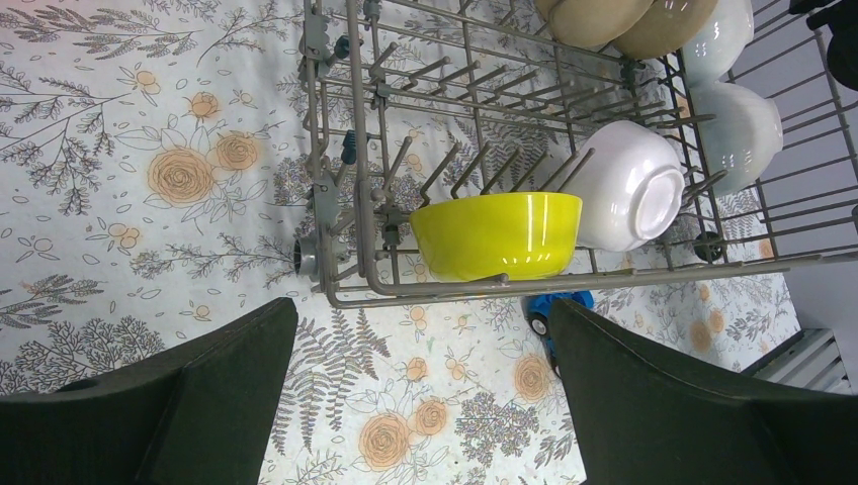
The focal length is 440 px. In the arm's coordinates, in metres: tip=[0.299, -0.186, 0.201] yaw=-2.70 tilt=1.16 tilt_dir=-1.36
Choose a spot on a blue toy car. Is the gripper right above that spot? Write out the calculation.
Blue toy car: pixel (537, 308)
Spot straight below the gripper: (307, 326)
Offset right in the image ~ 0.200 m
Offset up in the image ~ 0.020 m
Image right, in the arm's axes = (cos(yaw), sin(yaw)) = (cos(-2.70), sin(-2.70)) = (-0.904, -0.427)
Image up, in the arm's axes = (-sin(yaw), cos(yaw)) = (0.427, -0.904)
Move = offset right * image right + offset up * image up = 0.200 * (-0.904, -0.427) + 0.020 * (0.427, -0.904) = (-0.172, -0.103) m
Goal = tip + move = (0.299, -0.186) + (-0.172, -0.103) = (0.127, -0.289) m
Length of the move = sqrt((-0.172)**2 + (-0.103)**2) = 0.200 m
Lined up (within 0.02 m)? 0.200 >= 0.02, so no
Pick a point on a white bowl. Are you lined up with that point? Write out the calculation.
White bowl: pixel (626, 184)
Spot straight below the gripper: (307, 326)
Offset right in the image ~ 0.197 m
Offset up in the image ~ 0.101 m
Image right, in the arm's axes = (cos(yaw), sin(yaw)) = (cos(-2.70), sin(-2.70)) = (-0.904, -0.427)
Image up, in the arm's axes = (-sin(yaw), cos(yaw)) = (0.427, -0.904)
Move = offset right * image right + offset up * image up = 0.197 * (-0.904, -0.427) + 0.101 * (0.427, -0.904) = (-0.135, -0.175) m
Goal = tip + move = (0.299, -0.186) + (-0.135, -0.175) = (0.164, -0.361) m
Length of the move = sqrt((-0.135)**2 + (-0.175)**2) = 0.221 m
Lined up (within 0.02 m)? 0.221 >= 0.02, so no
